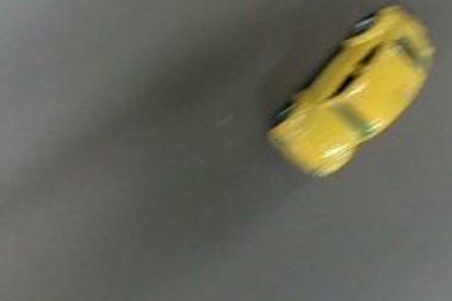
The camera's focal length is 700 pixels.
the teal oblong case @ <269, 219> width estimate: can't see any teal oblong case
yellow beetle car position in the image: <353, 91>
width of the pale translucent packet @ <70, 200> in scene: can't see any pale translucent packet
